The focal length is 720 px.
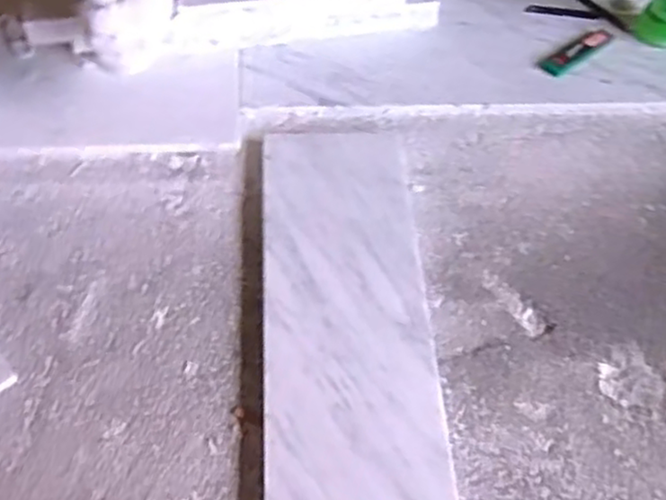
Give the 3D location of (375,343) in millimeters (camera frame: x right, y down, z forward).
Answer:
(37, 83, 652)

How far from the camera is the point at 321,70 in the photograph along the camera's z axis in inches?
35.70

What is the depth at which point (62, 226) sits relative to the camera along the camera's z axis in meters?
0.734

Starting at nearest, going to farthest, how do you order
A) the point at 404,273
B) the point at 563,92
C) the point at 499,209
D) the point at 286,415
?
the point at 286,415 → the point at 404,273 → the point at 499,209 → the point at 563,92

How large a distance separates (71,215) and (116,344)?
166mm

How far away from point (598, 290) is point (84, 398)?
498 millimetres

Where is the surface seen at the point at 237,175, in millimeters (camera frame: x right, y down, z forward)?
(-106, -82, 793)

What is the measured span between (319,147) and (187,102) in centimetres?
21.4

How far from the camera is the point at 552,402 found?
66.0cm

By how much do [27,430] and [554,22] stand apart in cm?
81.4

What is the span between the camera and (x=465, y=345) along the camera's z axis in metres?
0.690

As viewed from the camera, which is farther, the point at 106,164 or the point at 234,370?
the point at 106,164

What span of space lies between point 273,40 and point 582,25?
1.347 feet

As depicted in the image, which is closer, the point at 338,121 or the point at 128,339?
the point at 128,339

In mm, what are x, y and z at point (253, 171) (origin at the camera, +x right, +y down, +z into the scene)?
(-89, -87, 793)

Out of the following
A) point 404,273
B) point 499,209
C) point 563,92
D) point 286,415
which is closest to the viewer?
point 286,415

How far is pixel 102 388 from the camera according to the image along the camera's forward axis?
634 millimetres

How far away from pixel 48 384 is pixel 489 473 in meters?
0.391

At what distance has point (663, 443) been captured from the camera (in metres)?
0.649

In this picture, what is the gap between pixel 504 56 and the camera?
0.934 metres

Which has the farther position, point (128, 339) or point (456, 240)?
point (456, 240)

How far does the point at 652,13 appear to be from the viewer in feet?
3.153

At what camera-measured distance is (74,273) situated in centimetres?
70.3
